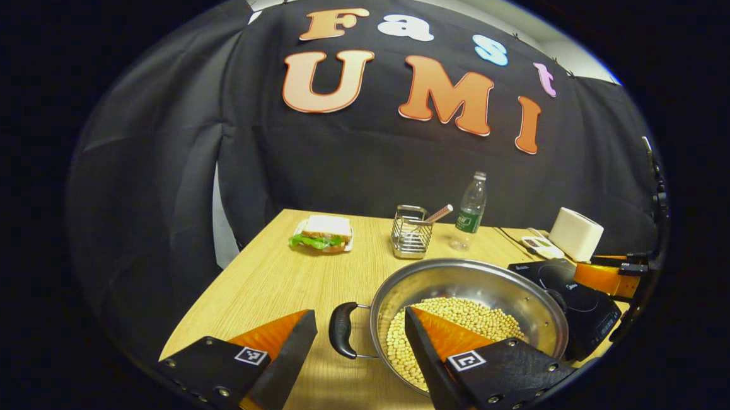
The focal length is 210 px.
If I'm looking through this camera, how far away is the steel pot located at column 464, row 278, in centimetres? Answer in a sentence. Relative to the camera, the steel pot located at column 464, row 278 sits at a depth of 27.4 centimetres.
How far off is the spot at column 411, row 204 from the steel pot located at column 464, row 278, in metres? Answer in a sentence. A string stretched from the steel pot located at column 464, row 278 to the spot at column 411, row 204 would measure 0.493 metres.
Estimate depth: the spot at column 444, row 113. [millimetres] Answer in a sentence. The camera sees the spot at column 444, row 113 at a depth of 618 millimetres.
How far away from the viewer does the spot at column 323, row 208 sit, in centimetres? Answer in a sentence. From the viewpoint of this photo, the spot at column 323, row 208 is 75.5 centimetres away.
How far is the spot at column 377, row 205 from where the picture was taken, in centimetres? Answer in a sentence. Measured from the camera, the spot at column 377, row 205 is 75.2 centimetres away.
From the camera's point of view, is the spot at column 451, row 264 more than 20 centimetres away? yes
